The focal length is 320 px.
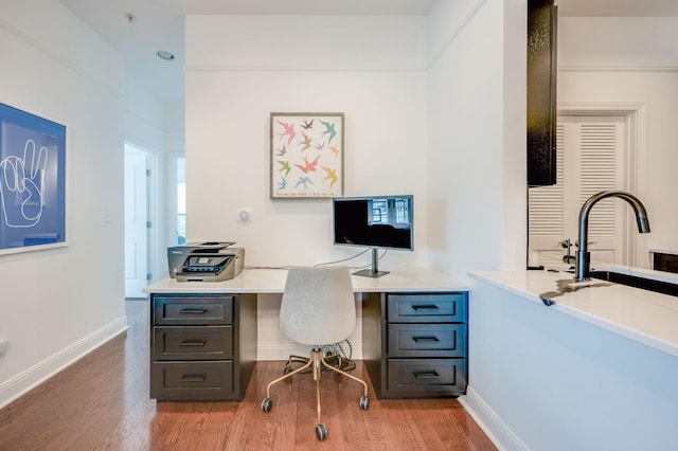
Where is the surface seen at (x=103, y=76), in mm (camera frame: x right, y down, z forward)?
(-2199, -1388, 2986)

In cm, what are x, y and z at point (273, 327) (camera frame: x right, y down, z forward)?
(-54, 85, 266)

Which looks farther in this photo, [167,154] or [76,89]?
[167,154]

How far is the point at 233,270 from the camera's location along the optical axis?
2230 mm

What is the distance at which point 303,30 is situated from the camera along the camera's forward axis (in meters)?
2.64

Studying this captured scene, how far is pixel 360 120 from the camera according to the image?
8.79 ft

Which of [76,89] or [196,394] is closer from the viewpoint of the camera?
[196,394]

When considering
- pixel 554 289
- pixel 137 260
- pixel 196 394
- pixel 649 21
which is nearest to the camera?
pixel 554 289

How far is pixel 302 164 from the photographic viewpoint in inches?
103

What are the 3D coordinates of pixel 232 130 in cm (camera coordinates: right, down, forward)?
(-88, -78, 264)

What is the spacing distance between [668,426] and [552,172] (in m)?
1.11

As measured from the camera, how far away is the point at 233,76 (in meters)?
2.63

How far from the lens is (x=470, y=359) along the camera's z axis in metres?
2.00

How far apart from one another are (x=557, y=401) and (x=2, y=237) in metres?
3.11

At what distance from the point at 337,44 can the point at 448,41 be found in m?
0.90

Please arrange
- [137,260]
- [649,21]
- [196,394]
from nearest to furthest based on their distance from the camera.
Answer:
[196,394]
[649,21]
[137,260]

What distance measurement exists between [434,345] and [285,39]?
2.59 meters

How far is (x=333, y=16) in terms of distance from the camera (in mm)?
2629

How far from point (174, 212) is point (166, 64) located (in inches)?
83.1

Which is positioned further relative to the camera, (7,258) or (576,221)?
(576,221)

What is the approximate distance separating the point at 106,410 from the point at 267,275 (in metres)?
1.24

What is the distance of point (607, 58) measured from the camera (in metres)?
2.52

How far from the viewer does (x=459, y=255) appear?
2.12 m
